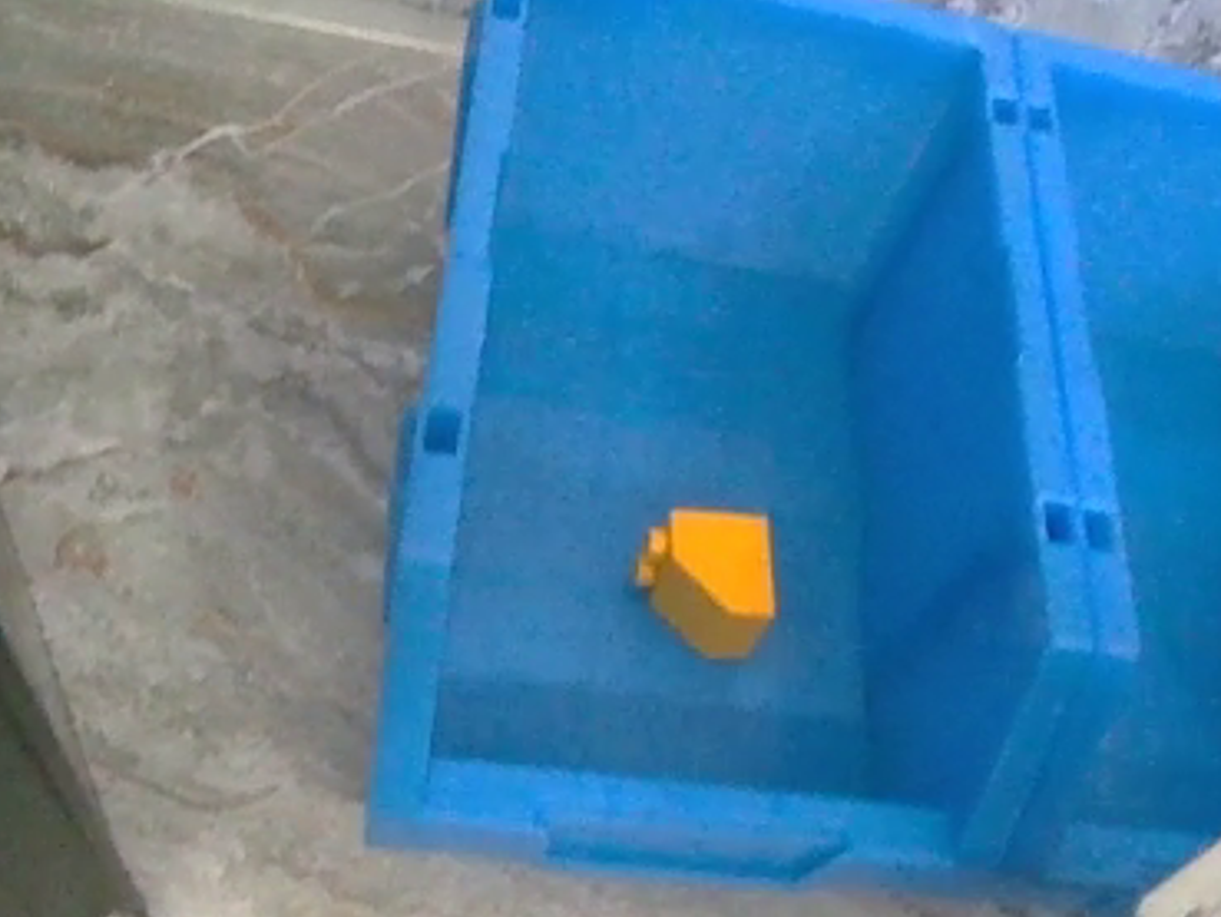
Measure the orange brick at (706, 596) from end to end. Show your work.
Actual span ~ 4.3 cm
Opposite edges: (706, 511), (706, 657)
Span in pixels = 657 - 511 = 146 px
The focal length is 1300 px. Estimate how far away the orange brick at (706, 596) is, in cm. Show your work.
Distance from the camera = focal length * actual span / span in pixels = 1300 * 4.3 / 146 = 38.3 cm
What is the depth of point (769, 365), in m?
0.442
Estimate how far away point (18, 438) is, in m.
0.372
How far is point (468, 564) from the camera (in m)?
0.381
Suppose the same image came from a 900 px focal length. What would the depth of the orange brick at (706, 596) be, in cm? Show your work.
Distance from the camera = focal length * actual span / span in pixels = 900 * 4.3 / 146 = 26.5 cm
